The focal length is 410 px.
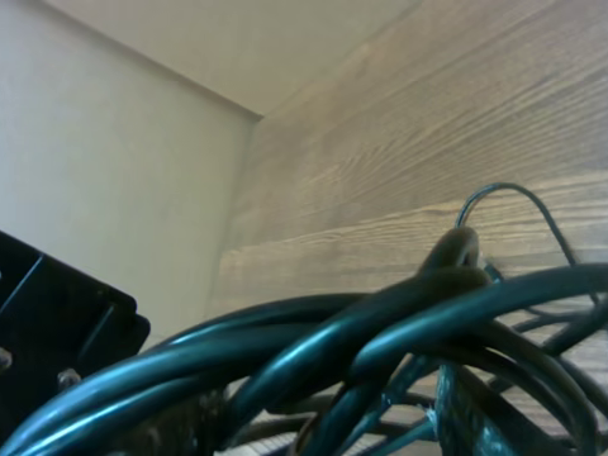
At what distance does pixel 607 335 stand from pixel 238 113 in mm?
1057

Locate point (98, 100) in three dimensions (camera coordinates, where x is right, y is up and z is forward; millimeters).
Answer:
(-480, 299, 997)

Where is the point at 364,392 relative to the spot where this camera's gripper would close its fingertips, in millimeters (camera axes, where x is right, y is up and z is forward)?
(4, 3, -17)

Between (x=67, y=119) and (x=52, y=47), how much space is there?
166 mm

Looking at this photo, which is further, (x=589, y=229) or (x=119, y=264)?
(x=119, y=264)

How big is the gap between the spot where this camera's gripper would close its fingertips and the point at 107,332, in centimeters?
9.8

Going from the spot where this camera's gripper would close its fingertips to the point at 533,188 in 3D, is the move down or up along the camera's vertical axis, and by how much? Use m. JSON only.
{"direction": "up", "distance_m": 0.074}

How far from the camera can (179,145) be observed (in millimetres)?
1080

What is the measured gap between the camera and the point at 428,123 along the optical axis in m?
0.546

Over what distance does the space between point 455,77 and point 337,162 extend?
0.253m

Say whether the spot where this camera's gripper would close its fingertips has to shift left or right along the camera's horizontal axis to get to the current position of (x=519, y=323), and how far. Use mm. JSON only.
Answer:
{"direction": "right", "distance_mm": 187}

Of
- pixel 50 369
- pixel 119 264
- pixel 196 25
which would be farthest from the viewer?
pixel 119 264

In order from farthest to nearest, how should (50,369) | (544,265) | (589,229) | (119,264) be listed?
1. (119,264)
2. (544,265)
3. (589,229)
4. (50,369)

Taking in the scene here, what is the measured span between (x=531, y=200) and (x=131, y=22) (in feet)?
2.957

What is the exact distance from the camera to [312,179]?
0.780 metres

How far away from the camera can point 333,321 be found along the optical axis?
0.073 meters

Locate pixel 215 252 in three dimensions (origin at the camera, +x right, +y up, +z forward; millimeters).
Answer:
(-225, -64, 1086)

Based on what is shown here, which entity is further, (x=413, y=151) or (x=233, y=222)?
(x=233, y=222)

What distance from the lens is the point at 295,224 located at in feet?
2.559

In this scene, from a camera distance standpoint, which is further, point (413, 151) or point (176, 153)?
point (176, 153)

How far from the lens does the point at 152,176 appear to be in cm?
103.6

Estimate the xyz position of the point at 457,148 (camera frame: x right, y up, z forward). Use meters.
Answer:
(0.188, 0.097, 0.486)

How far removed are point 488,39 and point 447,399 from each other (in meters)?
0.534

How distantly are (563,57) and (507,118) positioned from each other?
0.078 metres

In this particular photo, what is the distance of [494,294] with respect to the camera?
7.0 cm

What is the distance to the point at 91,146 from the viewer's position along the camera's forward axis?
97.8 centimetres

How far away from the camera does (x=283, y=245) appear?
0.800 meters
